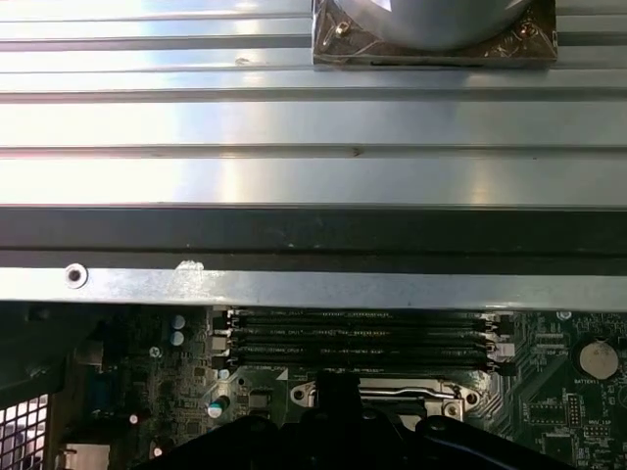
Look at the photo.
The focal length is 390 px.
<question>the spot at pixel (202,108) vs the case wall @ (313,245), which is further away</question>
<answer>The spot at pixel (202,108) is the more distant one.</answer>
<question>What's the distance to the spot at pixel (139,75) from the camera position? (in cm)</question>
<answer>Roughly 26.8 centimeters.</answer>
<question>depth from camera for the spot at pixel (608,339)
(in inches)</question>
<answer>I'd estimate 8.3 inches.</answer>
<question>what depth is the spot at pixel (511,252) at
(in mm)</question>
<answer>Roughly 72 millimeters from the viewpoint.</answer>
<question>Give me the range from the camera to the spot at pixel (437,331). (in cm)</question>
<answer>Its depth is about 21.3 centimeters.</answer>
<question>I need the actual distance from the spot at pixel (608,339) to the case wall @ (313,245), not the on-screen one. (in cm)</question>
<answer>Roughly 22.0 centimeters in a straight line.</answer>
